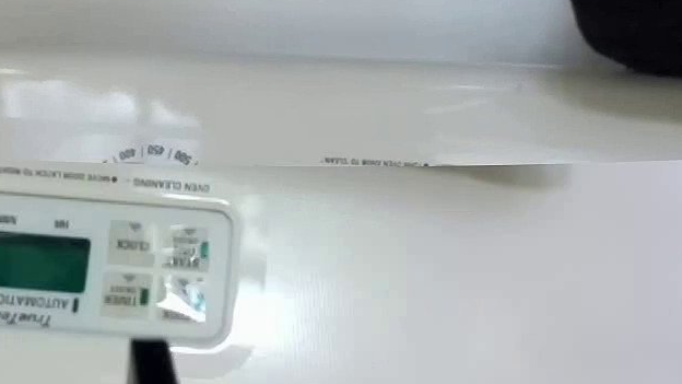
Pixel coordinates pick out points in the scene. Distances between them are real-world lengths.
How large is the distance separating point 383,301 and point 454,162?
0.063 m

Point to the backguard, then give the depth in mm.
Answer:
(469, 338), 310 mm

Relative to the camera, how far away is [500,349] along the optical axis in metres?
0.307

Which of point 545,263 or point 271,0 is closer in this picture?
point 545,263

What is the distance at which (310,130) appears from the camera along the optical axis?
1.124ft

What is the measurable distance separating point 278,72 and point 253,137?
0.031 m

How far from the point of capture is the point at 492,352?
307mm

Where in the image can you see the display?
(14, 262)

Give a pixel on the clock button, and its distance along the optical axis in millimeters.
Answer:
(131, 243), 339 millimeters

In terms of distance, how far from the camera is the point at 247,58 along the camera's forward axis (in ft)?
1.189

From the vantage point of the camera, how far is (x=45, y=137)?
36.3cm

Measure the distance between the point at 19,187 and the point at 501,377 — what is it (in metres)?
0.223

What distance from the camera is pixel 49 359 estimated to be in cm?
32.6

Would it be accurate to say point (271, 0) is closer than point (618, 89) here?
No

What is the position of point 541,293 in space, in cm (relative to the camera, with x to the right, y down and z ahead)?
(7.8, 4.0, 31.0)

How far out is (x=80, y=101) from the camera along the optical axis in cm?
36.5

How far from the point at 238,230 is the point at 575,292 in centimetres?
13.8

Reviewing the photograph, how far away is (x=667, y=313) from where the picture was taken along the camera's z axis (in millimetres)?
301

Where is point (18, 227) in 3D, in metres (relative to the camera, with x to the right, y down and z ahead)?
(-0.140, 0.016, 0.349)

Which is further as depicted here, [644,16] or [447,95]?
[447,95]
